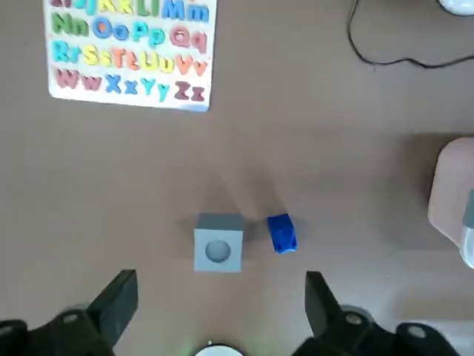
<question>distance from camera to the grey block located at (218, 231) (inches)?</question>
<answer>The grey block located at (218, 231) sits about 21.1 in away.</answer>
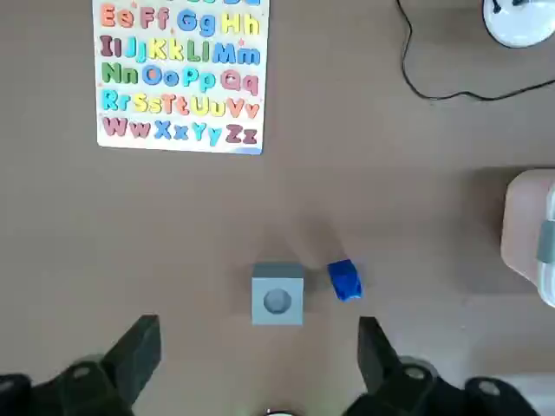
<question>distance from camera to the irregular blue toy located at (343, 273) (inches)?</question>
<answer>The irregular blue toy located at (343, 273) sits about 24.2 in away.</answer>
